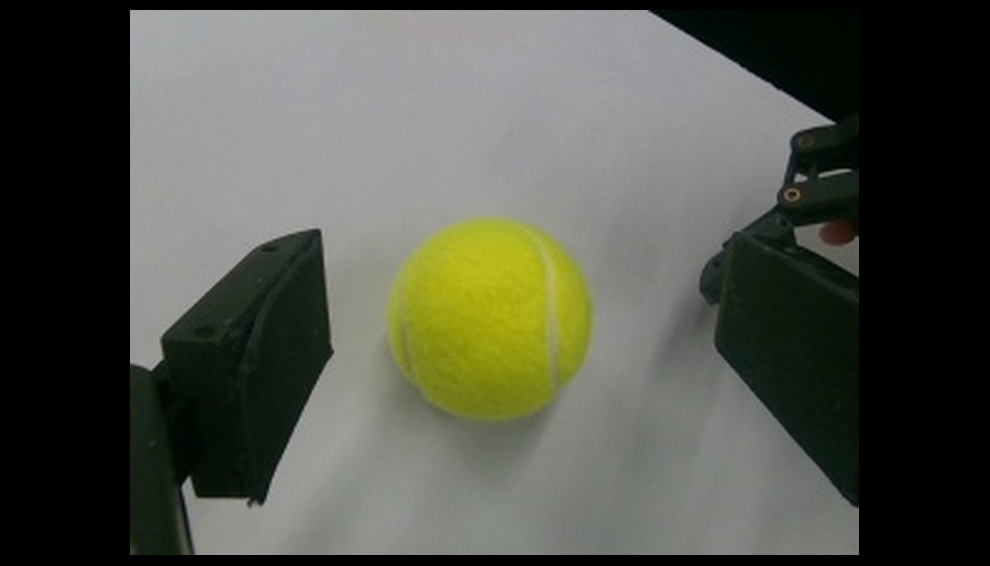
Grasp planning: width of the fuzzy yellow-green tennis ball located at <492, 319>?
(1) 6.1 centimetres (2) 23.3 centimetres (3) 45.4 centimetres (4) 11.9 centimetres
1
